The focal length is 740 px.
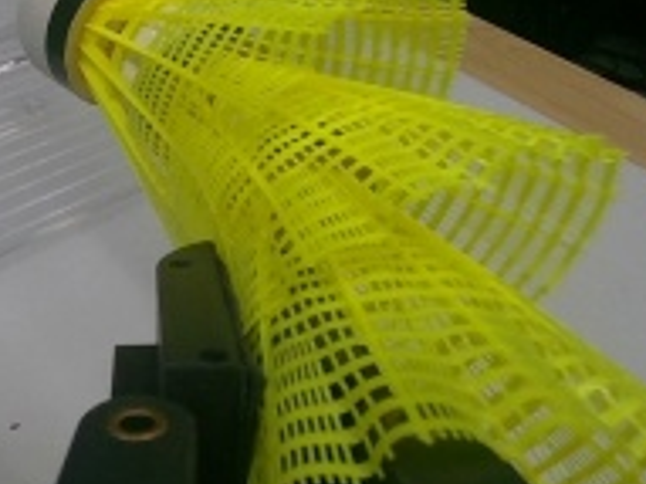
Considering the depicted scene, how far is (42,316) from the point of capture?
0.24 metres

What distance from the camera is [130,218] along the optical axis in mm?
280

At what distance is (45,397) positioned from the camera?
8.50 inches

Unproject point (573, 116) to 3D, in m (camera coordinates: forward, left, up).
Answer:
(0.414, -0.125, 0.064)

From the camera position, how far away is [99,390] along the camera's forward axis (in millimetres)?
221

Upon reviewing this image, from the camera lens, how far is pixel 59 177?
0.29m

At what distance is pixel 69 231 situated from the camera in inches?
10.58

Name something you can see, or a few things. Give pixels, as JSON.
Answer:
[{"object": "mesh", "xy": [400, 272]}]

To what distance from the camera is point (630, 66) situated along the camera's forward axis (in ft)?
6.17

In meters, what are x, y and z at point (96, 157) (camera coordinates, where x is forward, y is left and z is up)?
(0.303, 0.096, 0.036)

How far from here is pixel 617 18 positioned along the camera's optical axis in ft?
6.17
